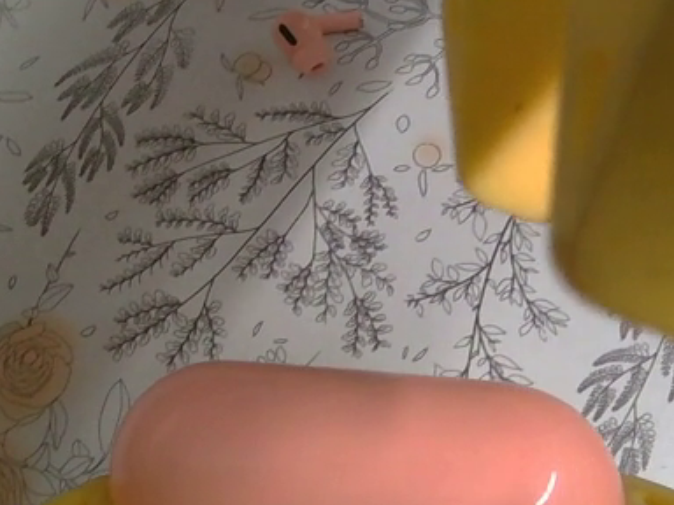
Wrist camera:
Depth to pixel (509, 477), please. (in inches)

About 2.7 inches.

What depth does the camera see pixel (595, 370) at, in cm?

Looks like 19.7 centimeters.

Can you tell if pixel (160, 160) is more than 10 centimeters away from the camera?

yes

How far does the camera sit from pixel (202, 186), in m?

It's roughly 0.222 meters from the lens.

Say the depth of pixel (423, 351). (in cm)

Depth: 20.1 centimeters.

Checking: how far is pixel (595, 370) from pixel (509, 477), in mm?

Close to 143 millimeters.

